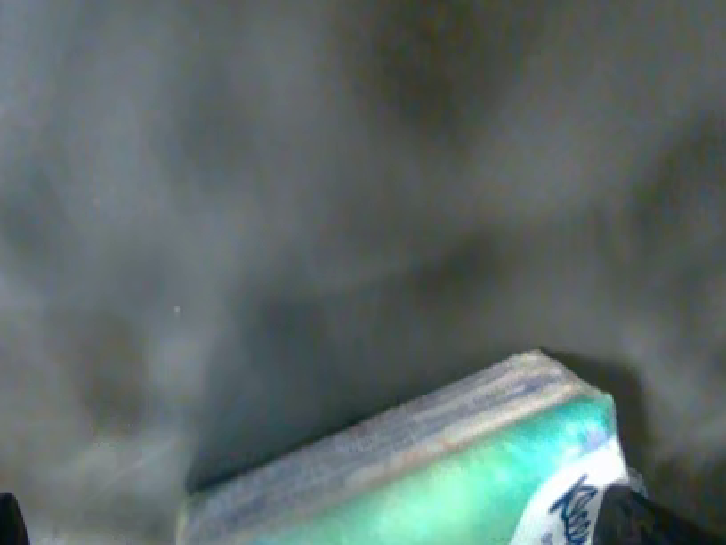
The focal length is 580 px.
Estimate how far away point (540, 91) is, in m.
0.094
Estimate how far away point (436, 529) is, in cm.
9.0
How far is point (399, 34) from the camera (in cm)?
8.9
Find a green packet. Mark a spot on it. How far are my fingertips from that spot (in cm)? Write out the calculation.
Where the fingertips would meet: at (310, 523), depth ≈ 9.5 cm
Green packet: at (406, 531), depth ≈ 9.0 cm
Ahead = object depth - fingertip depth = 9.0 - 9.5 = -0.5 cm
Right of the fingertips ≈ 1.5 cm
Down from the fingertips ≈ -0.1 cm
Distance = sqrt(ahead^2 + right^2 + down^2) = sqrt((-0.5)^2 + 1.5^2 + (-0.1)^2) = 1.6 cm
